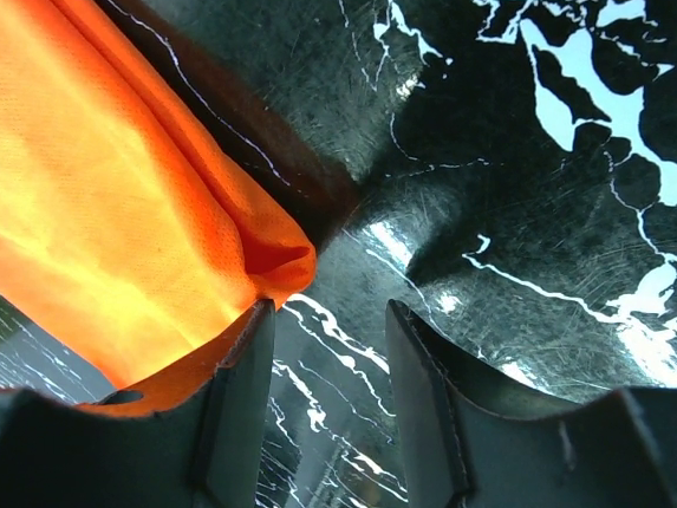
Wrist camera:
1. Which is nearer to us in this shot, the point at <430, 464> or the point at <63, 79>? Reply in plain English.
Of the point at <430, 464> and the point at <63, 79>, the lower depth value goes to the point at <430, 464>.
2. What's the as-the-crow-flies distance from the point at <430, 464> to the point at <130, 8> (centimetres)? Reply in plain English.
The direct distance between the point at <430, 464> and the point at <130, 8> works out to 14.6 cm.
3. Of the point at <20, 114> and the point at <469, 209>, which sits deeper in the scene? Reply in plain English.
Comparing the point at <20, 114> with the point at <469, 209>, the object at greater depth is the point at <20, 114>.
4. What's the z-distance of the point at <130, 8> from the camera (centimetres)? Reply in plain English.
From the viewpoint of this photo, the point at <130, 8> is 13.5 cm away.
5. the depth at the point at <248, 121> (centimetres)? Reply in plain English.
From the viewpoint of this photo, the point at <248, 121> is 14.1 cm away.
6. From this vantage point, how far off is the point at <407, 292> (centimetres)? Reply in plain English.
From the viewpoint of this photo, the point at <407, 292> is 15.6 cm away.
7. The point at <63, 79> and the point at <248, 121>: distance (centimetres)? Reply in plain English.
Taking depth into account, the point at <63, 79> and the point at <248, 121> are 5.7 cm apart.
